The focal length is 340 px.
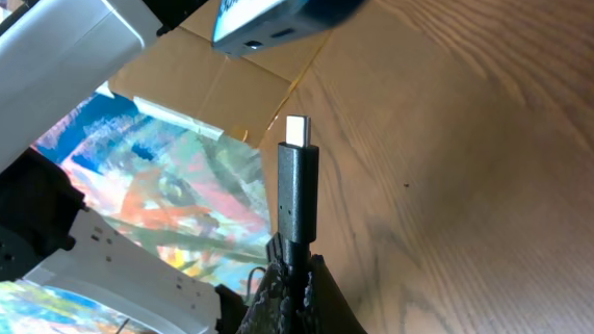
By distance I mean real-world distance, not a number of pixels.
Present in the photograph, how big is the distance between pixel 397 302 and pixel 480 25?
0.337 meters

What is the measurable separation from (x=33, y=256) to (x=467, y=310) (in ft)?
1.204

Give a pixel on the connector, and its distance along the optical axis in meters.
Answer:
(298, 183), 0.088 meters

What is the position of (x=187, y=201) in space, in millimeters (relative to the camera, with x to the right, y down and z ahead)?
(-342, 107, 1045)

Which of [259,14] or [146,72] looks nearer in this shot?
[259,14]

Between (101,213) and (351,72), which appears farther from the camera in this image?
(101,213)

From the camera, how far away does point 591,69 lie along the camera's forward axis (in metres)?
0.288

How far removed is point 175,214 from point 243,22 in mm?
1090

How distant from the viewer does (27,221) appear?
25.3cm

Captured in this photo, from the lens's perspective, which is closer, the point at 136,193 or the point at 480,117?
the point at 480,117

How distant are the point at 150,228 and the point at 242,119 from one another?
51.6 centimetres

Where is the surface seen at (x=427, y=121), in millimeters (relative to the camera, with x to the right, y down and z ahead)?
(162, -57, 427)

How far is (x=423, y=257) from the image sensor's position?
1.200ft

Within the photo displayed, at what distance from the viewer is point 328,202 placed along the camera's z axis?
0.555 meters

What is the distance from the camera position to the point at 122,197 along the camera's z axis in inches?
38.98

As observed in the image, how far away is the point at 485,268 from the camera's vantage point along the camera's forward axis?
0.307 m

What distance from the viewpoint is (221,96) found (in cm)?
82.5

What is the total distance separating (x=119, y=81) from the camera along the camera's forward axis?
75.4cm
